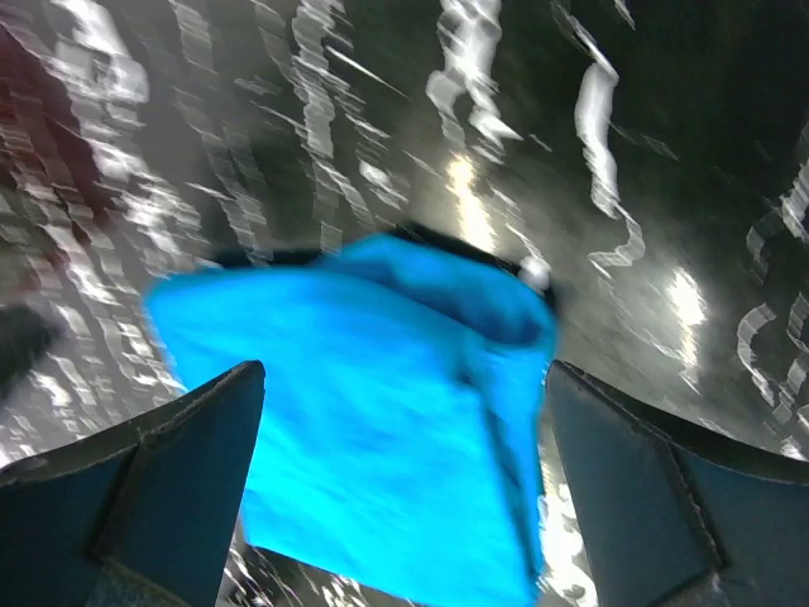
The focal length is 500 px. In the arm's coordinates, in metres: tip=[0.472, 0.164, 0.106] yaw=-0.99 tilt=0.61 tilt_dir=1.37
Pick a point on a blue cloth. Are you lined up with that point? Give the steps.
Blue cloth: at (406, 353)
Spot straight below the gripper: (477, 291)
Gap right in the image ≈ -0.018 m
Gap up in the image ≈ -0.018 m
Image right, in the arm's axes = (cos(yaw), sin(yaw)) = (cos(-0.99), sin(-0.99)) = (0.549, -0.836)
Image up, in the arm's axes = (-sin(yaw), cos(yaw)) = (0.836, 0.549)
Move = gap right · image right + gap up · image up = -0.018 · (0.549, -0.836) + (-0.018) · (0.836, 0.549) = (-0.025, 0.005) m
New position = tip + move = (0.472, 0.164) + (-0.025, 0.005) = (0.447, 0.169) m
Distance to move = √((-0.025)² + 0.005²) = 0.025 m
Lined up (within 0.02 m)? 0.025 ≥ 0.02, so no
